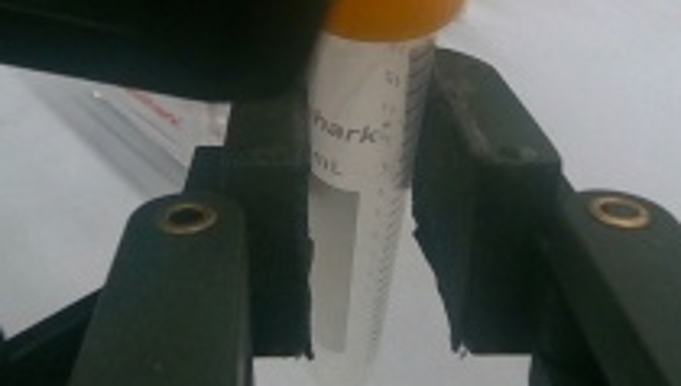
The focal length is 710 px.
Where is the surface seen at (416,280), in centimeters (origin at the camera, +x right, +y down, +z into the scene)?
(2.4, 2.7, 22.7)

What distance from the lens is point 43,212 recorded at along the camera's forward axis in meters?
0.238

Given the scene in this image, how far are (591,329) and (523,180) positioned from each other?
0.057 ft

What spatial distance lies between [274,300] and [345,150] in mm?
20

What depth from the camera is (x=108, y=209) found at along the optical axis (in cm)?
24.0

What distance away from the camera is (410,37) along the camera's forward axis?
74 millimetres

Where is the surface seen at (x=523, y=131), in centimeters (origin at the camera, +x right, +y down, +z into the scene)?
(2.1, -0.7, 8.3)

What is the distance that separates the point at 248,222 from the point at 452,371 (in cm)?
14.1

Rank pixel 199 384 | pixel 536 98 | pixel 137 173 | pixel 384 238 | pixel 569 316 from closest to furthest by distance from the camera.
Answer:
1. pixel 199 384
2. pixel 569 316
3. pixel 384 238
4. pixel 137 173
5. pixel 536 98

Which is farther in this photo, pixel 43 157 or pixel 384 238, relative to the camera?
pixel 43 157

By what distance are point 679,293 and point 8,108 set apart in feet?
0.874

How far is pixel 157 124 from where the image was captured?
0.257 meters

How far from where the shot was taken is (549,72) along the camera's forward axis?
0.990ft

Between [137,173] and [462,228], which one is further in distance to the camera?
[137,173]

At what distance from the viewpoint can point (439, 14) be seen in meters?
0.072

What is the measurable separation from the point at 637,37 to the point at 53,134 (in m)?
0.258

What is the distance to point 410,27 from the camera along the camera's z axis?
7.2 centimetres

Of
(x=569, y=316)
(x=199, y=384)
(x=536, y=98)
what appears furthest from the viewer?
(x=536, y=98)

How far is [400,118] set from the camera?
0.281 feet

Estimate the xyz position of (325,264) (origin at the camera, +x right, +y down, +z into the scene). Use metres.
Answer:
(-0.002, 0.010, 0.107)

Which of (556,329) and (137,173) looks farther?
(137,173)

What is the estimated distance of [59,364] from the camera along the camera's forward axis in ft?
0.226
